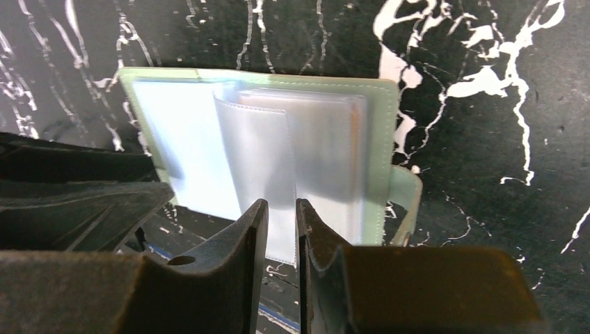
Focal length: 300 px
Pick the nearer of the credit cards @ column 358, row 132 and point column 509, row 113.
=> point column 509, row 113
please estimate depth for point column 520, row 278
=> roughly 3.2 centimetres
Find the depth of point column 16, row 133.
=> roughly 32.6 centimetres
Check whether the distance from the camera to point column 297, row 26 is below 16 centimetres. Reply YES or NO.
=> YES
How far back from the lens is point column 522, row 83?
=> roughly 10.3 centimetres
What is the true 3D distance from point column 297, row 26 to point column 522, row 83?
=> roughly 8.6 centimetres
